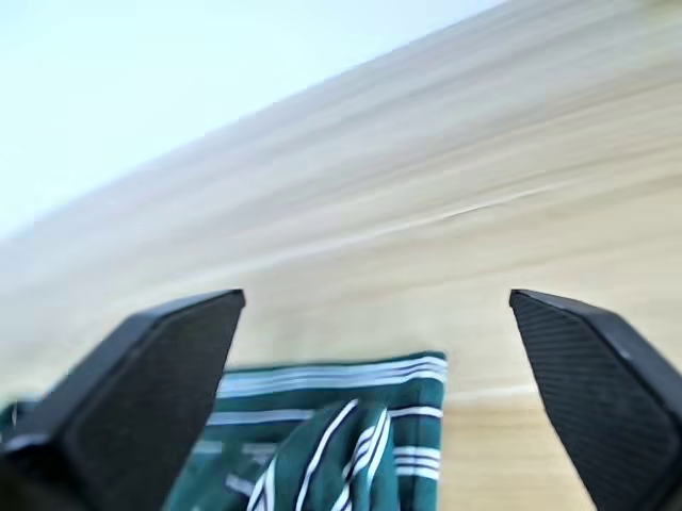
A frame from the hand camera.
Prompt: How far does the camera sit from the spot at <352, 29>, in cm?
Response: Somewhere near 49.5 cm.

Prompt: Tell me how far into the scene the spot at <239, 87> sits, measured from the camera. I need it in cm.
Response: About 57.9 cm.

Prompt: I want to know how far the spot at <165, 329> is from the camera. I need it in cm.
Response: About 6.5 cm from the camera.

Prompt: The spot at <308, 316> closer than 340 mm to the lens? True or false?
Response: true

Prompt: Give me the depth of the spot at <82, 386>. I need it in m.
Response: It's 0.051 m away.

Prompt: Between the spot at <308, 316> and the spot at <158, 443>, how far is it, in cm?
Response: About 16.0 cm.

